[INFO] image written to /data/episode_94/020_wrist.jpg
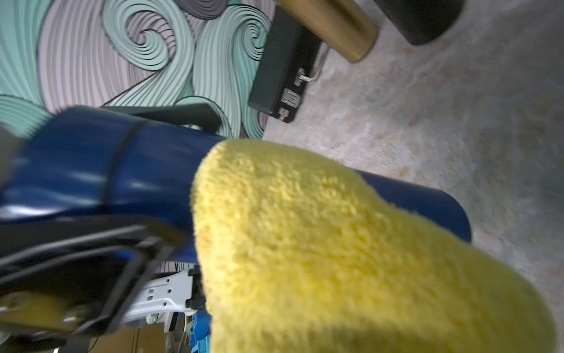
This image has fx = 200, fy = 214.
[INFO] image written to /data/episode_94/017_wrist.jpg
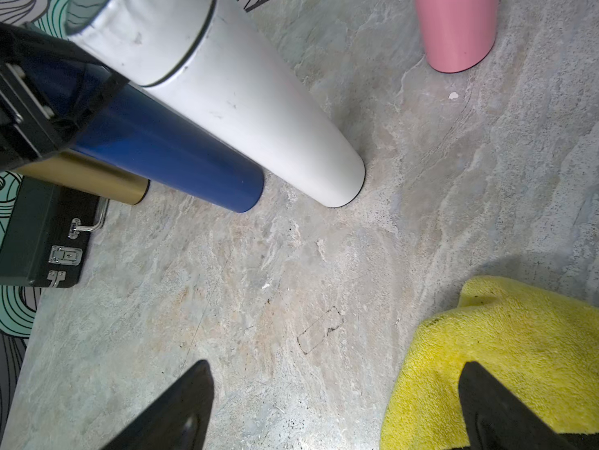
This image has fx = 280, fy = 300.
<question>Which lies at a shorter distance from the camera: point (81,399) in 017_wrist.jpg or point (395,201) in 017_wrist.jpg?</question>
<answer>point (395,201) in 017_wrist.jpg</answer>
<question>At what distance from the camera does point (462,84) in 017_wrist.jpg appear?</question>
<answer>0.251 metres</answer>
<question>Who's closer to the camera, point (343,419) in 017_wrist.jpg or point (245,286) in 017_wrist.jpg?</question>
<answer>point (343,419) in 017_wrist.jpg</answer>
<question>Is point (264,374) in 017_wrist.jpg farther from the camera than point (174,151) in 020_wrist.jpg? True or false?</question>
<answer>true</answer>
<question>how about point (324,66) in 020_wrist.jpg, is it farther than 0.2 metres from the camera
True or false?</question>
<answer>true</answer>
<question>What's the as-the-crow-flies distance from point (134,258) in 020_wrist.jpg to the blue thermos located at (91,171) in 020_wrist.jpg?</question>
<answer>0.032 metres</answer>
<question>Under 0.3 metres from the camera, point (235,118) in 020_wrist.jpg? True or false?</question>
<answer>false</answer>
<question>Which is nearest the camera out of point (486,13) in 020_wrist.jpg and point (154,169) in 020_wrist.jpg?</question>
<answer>point (154,169) in 020_wrist.jpg</answer>
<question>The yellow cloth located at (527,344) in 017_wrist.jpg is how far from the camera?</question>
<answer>0.150 metres</answer>
